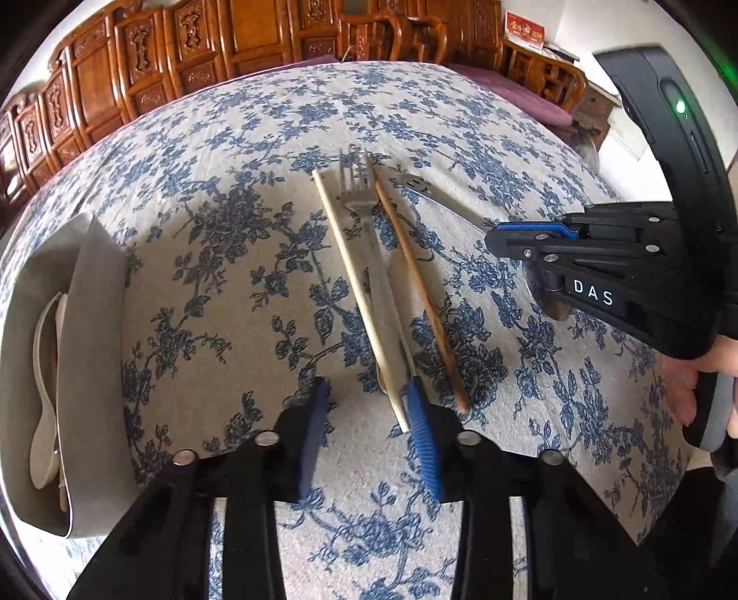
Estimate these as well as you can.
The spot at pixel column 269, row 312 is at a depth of 146 mm.
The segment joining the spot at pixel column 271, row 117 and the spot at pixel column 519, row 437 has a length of 379 mm.
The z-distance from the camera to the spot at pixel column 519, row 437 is 120 mm.
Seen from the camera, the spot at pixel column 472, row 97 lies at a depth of 338 mm.
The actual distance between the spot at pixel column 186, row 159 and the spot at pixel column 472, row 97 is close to 423 mm.
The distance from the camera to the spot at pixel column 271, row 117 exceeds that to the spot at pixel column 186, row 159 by 40 mm.
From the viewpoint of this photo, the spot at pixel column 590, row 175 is 262 mm away.
